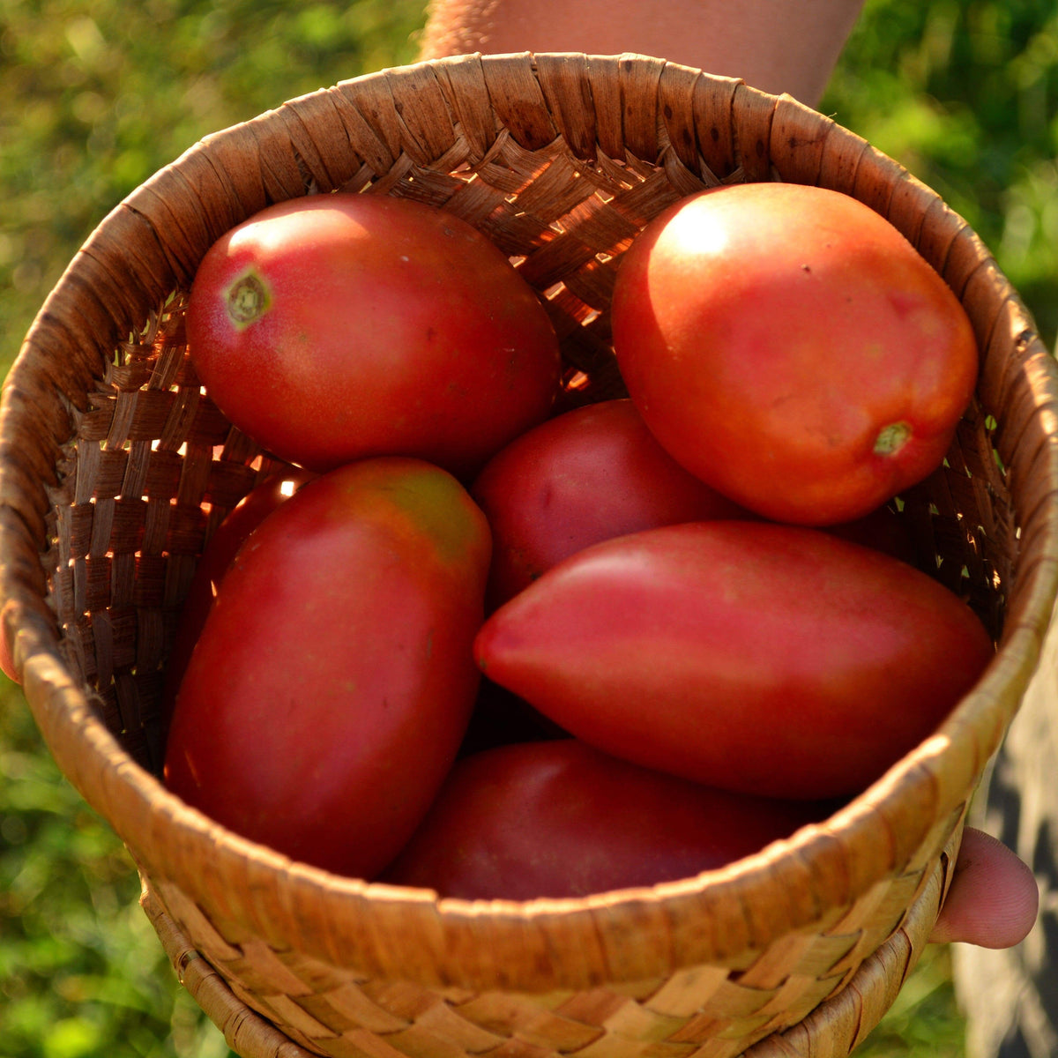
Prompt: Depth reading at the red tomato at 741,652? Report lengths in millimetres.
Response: Depth: 327 mm.

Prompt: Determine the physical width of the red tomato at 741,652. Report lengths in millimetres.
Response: I'd say 48 mm.

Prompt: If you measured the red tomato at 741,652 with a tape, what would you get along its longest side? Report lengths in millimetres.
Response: That's around 90 mm.

